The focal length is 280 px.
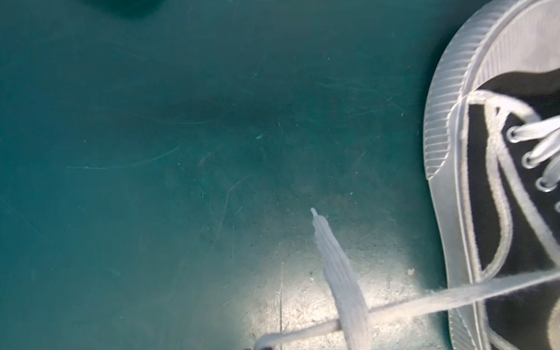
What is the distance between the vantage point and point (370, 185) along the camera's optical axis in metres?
0.216

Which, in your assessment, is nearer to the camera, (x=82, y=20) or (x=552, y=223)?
(x=552, y=223)

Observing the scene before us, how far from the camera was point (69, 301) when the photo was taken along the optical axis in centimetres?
20.9

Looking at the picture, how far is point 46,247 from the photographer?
0.205 metres

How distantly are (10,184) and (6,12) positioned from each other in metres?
0.116

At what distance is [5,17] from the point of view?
0.632 ft

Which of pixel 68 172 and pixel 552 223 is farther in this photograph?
pixel 68 172

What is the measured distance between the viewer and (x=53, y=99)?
198mm

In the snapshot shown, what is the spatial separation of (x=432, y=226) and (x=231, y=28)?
0.198 m

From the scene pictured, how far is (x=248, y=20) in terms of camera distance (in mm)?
203

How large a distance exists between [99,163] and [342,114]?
183mm

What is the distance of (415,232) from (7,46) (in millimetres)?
325

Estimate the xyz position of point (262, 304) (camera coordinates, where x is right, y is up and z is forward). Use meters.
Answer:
(-0.015, -0.096, 0.217)

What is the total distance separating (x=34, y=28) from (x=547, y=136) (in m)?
0.334

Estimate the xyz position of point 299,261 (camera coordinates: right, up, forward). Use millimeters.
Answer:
(14, -63, 217)

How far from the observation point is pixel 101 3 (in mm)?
196

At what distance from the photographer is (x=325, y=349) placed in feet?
0.732

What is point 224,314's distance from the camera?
216mm

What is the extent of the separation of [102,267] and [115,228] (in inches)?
1.25

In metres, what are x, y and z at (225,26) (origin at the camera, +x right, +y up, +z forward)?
(-0.039, 0.097, 0.202)
